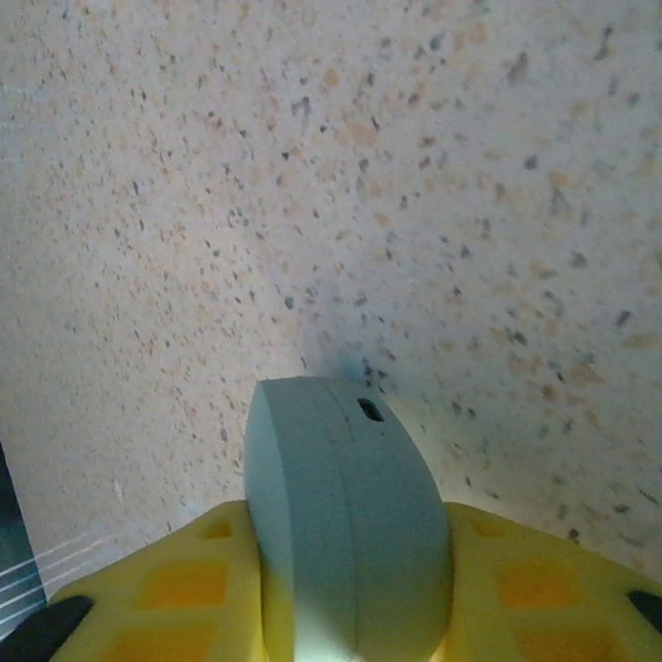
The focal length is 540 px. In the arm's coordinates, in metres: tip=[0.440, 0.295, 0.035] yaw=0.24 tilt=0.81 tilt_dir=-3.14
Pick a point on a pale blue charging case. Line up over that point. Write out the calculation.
Pale blue charging case: at (345, 510)
Where the gripper would land: (437, 486)
Offset right in the picture: about 0.013 m, after correcting for the viewing angle (in raw pixels, the point is left of the landing spot)
Offset up in the picture: about 0.018 m, after correcting for the viewing angle (in raw pixels, the point is below the landing spot)
Picture right, in the arm's axes = (cos(yaw), sin(yaw)) = (cos(0.24), sin(0.24)) = (0.971, 0.238)
Picture up, in the arm's axes = (-sin(yaw), cos(yaw)) = (-0.238, 0.971)
Move = offset right * picture right + offset up * picture up = 0.013 * (0.971, 0.238) + 0.018 * (-0.238, 0.971) = (0.008, 0.021) m
Goal = tip + move = (0.440, 0.295) + (0.008, 0.021) = (0.448, 0.316) m
Length of the move = sqrt(0.008^2 + 0.021^2) = 0.022 m
Already lined up (within 0.02 m)? 0.022 >= 0.02, so no
